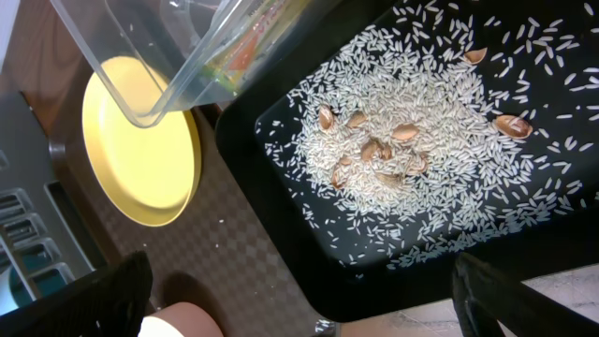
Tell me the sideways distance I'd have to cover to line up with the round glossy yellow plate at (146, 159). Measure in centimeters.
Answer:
Around 17.6 cm left.
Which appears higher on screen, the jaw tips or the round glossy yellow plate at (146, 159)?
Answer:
The round glossy yellow plate at (146, 159) is higher in the photo.
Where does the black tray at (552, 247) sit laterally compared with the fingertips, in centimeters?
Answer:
For the black tray at (552, 247): 14.9 cm right.
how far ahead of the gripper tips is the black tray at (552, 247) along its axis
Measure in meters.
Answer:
It's 0.069 m.
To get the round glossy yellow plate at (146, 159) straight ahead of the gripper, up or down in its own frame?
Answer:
It's down.
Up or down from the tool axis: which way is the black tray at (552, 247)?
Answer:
The gripper should go down.
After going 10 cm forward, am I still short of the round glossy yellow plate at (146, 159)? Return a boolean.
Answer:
true
